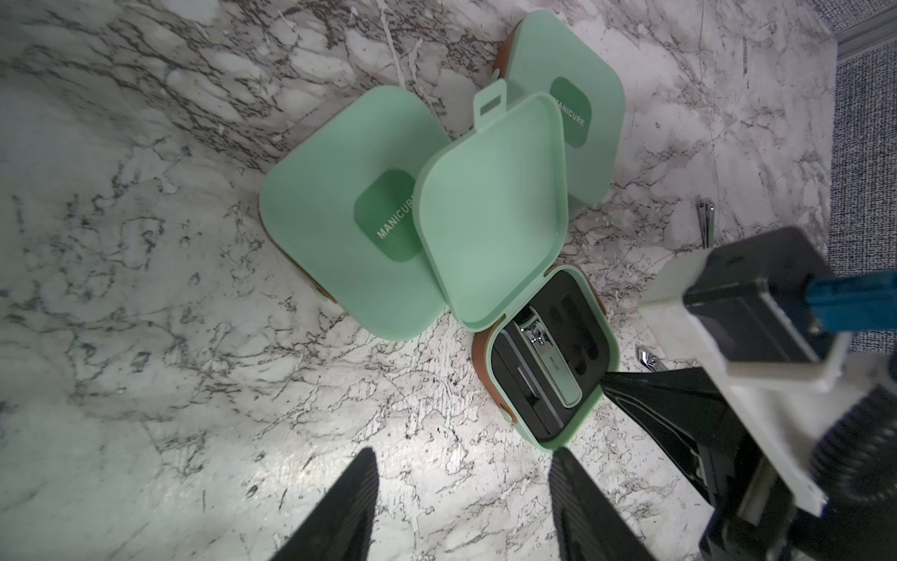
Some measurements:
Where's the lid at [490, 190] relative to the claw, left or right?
Right.
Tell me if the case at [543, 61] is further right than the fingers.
Yes.
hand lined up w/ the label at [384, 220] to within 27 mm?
No.
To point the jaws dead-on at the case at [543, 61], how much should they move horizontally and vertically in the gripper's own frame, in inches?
Right 2 in and up 5 in.
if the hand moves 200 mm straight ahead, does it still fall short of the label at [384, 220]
No.
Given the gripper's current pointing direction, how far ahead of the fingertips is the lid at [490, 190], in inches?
~4 in.
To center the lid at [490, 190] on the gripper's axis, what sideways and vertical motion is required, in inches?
Right 1 in and up 2 in.
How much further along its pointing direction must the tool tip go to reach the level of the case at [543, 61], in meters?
~0.19 m.
